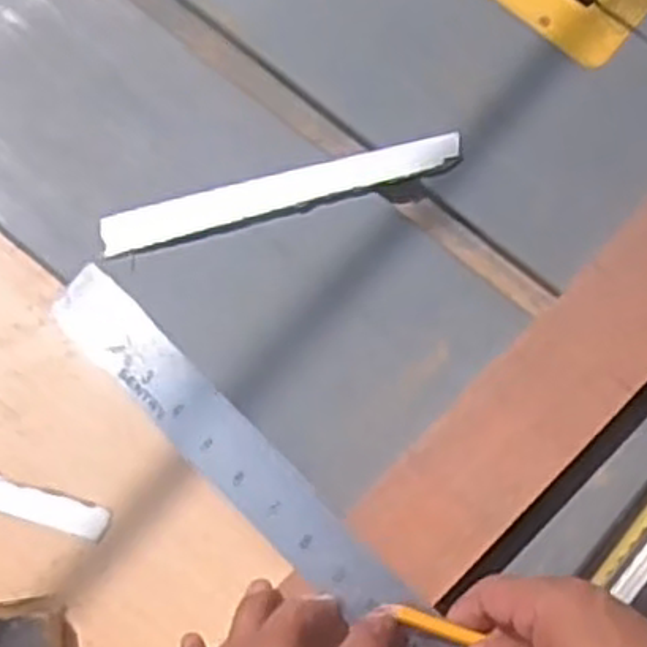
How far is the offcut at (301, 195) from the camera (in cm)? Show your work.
Opposite edges: (101, 240), (462, 150)
True span ≈ 21.4 cm
Span in pixels = sqrt((462 - 101)^2 + (240 - 150)^2) = 372 px
Focal length ≈ 1000 px
Depth = focal length * true span / span in pixels = 1000 * 21.4 / 372 = 57.5 cm
